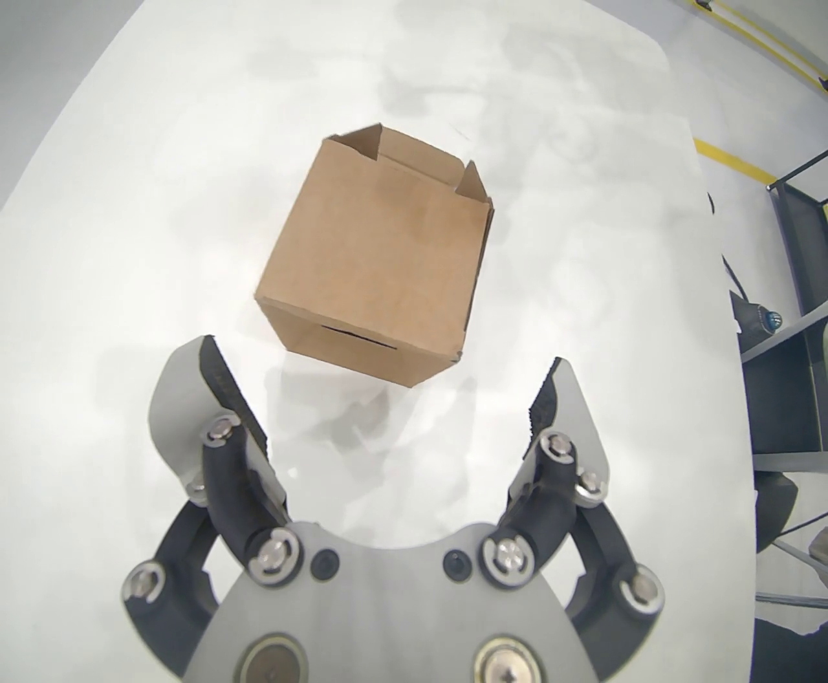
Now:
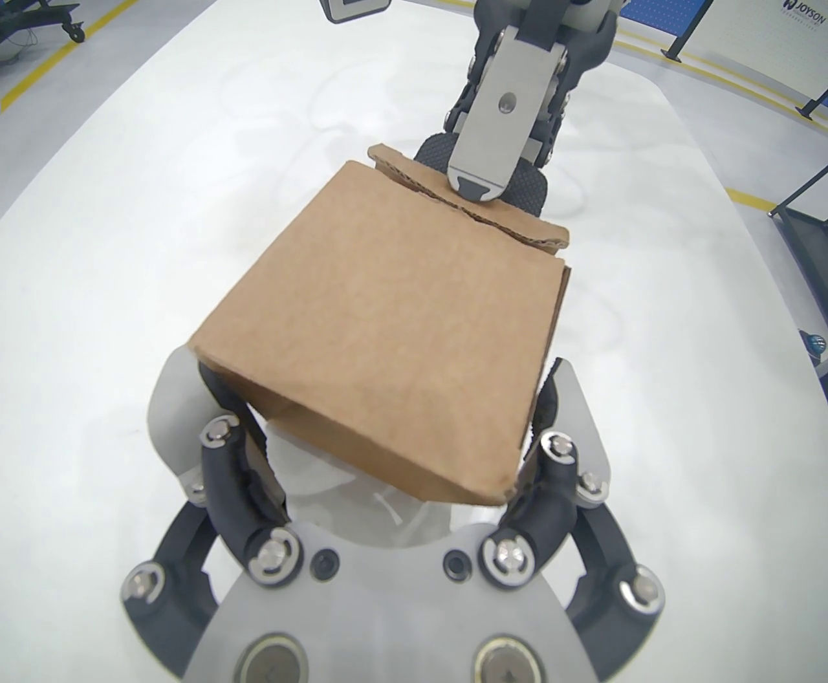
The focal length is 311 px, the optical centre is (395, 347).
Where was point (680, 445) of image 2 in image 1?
[598, 382]
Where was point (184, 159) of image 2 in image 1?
[198, 100]
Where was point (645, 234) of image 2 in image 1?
[614, 204]
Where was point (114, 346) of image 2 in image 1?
[156, 275]
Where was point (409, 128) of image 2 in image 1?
[411, 79]
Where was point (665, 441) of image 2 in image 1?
[587, 378]
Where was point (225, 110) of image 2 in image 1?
[234, 47]
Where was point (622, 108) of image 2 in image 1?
[624, 71]
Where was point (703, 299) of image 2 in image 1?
[651, 268]
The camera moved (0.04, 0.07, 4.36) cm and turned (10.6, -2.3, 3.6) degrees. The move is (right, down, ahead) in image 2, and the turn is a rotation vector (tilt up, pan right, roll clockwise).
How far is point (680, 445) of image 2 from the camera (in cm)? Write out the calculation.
In image 1: (598, 382)
Lens distortion: too large to triangulate
Depth by eye: about 16.3 cm
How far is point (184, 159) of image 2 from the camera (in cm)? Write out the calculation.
In image 1: (198, 100)
Lens distortion: too large to triangulate
Depth by eye: about 20.3 cm
